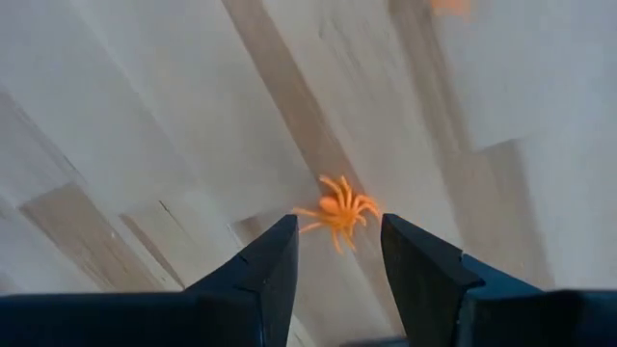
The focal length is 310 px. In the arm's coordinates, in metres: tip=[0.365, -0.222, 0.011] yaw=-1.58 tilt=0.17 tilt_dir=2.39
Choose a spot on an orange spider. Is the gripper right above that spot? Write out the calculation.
Orange spider: at (339, 216)
Where the gripper would land: (346, 203)
Offset right in the picture ≈ -0.002 m
Offset up in the picture ≈ -0.007 m
Picture right, in the arm's axes = (cos(yaw), sin(yaw)) = (cos(-1.58), sin(-1.58)) = (-0.009, -1.000)
Picture up, in the arm's axes = (-sin(yaw), cos(yaw)) = (1.000, -0.009)
Move = offset right * picture right + offset up * picture up = -0.002 * (-0.009, -1.000) + (-0.007) * (1.000, -0.009) = (-0.007, 0.002) m
Target = tip + move = (0.365, -0.222) + (-0.007, 0.002) = (0.358, -0.220) m
Length of the move = sqrt((-0.007)^2 + 0.002^2) = 0.007 m
Lined up (within 0.02 m)? 0.007 < 0.02, so yes
